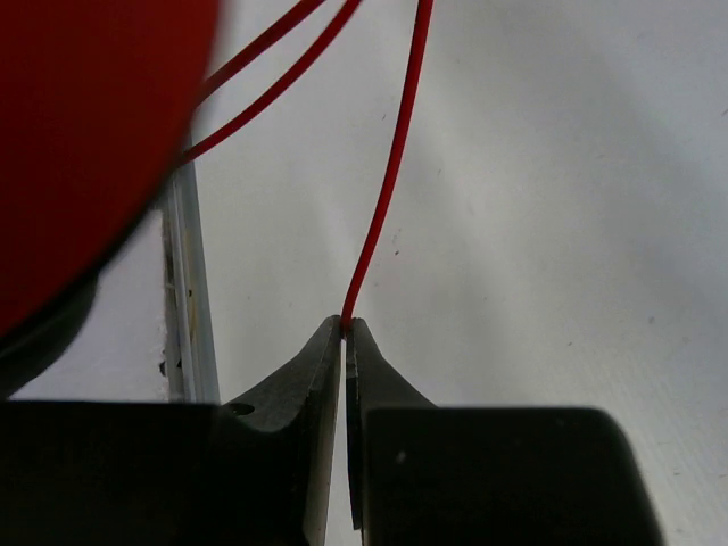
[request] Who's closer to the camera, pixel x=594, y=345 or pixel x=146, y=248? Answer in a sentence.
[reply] I'd say pixel x=594, y=345.
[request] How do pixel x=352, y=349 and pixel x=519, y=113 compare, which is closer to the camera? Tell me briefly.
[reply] Going with pixel x=352, y=349.
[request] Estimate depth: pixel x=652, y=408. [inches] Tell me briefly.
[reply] 8 in or so.
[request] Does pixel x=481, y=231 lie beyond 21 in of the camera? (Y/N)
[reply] N
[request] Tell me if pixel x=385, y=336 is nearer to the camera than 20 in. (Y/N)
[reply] Y
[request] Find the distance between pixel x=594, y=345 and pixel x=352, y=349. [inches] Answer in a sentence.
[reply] They're about 7 in apart.
